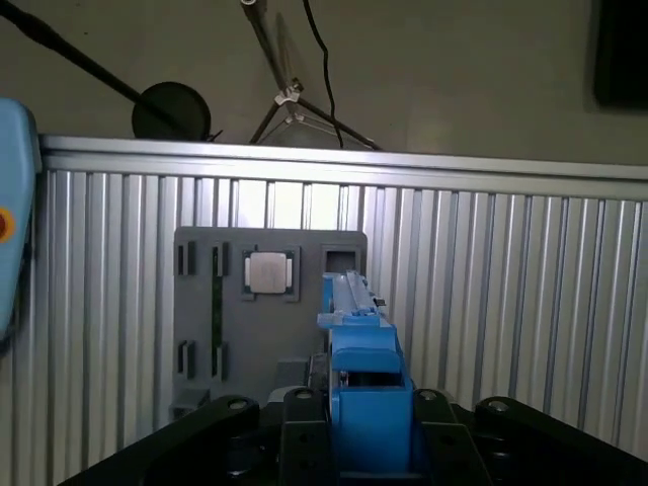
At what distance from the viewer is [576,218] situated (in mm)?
428

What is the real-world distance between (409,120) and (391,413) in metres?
1.267

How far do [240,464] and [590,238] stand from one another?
1.511 feet

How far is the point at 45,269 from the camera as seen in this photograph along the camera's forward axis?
1.435ft

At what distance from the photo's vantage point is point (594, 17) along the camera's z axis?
1.242 m

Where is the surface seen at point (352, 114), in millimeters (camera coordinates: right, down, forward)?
(86, -415, 1262)

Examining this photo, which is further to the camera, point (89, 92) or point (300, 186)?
point (89, 92)

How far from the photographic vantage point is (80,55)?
773mm

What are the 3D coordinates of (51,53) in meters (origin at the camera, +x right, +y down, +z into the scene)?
(-0.894, -0.625, 1.277)

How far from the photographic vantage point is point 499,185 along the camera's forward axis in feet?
1.402

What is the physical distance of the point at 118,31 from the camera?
125.8cm

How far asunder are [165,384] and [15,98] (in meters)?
1.359

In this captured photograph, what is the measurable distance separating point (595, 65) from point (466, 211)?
1.204 m

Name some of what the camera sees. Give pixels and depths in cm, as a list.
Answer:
- chip (270, 271): 41.3 cm

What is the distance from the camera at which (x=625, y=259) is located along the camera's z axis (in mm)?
430

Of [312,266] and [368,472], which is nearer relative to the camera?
[368,472]

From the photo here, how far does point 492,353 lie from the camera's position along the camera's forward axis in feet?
1.430
